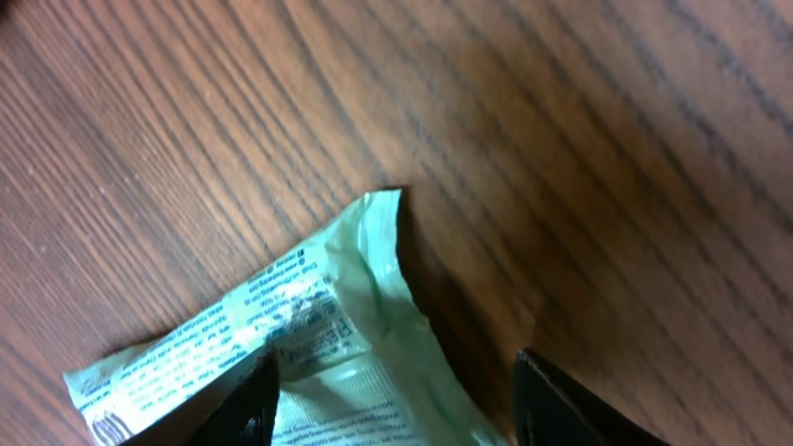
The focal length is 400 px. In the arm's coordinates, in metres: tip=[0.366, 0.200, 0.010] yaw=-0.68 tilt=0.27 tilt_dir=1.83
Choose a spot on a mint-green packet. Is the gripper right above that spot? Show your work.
Mint-green packet: at (373, 392)
Where the gripper would land: (392, 368)
Error right in the image ≈ -0.003 m
Error up in the image ≈ -0.003 m
Image right, in the arm's axes = (cos(yaw), sin(yaw)) = (cos(-0.68), sin(-0.68)) = (0.778, -0.629)
Image up, in the arm's axes = (-sin(yaw), cos(yaw)) = (0.629, 0.778)
Move = error right * image right + error up * image up = -0.003 * (0.778, -0.629) + (-0.003) * (0.629, 0.778) = (-0.004, 0.000) m
New position = tip + move = (0.366, 0.200) + (-0.004, 0.000) = (0.362, 0.200) m
Length of the move = sqrt((-0.004)^2 + 0.000^2) = 0.004 m
Lined up (within 0.02 m)? 0.004 < 0.02, so yes
